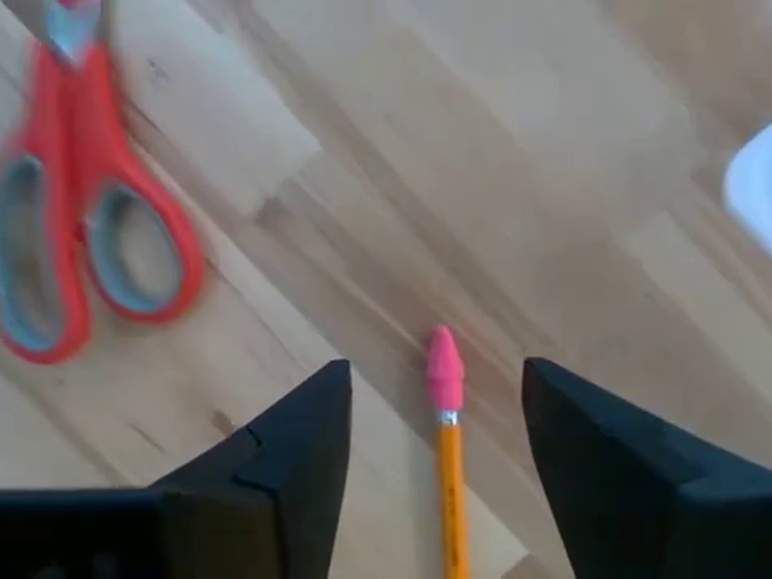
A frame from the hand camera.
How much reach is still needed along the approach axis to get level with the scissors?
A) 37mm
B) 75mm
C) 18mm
B) 75mm
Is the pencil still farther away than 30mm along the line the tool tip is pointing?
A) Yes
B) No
A) Yes
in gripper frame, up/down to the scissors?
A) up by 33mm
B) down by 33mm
A) up by 33mm
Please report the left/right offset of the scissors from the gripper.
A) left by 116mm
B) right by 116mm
A) left by 116mm
